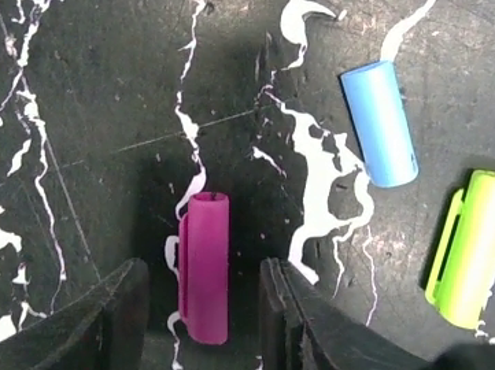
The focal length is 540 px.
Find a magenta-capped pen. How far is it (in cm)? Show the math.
Position in the image: (202, 295)
Edge pixels: (203, 192), (203, 343)
Size in pixels = 343 - 192 = 151 px
True size ~ 4.2 cm
Depth = focal length * true size / size in pixels = 540 * 4.2 / 151 = 15.0 cm
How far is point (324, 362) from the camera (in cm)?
7.6
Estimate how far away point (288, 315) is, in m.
0.103
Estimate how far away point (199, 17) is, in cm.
13.7
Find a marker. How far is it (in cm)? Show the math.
Position in the image: (471, 243)
Edge pixels: (448, 320), (492, 172)
Size in pixels = sqrt((492 - 448)**2 + (320 - 172)**2) = 154 px
True size ~ 4.1 cm
Depth = focal length * true size / size in pixels = 540 * 4.1 / 154 = 14.4 cm
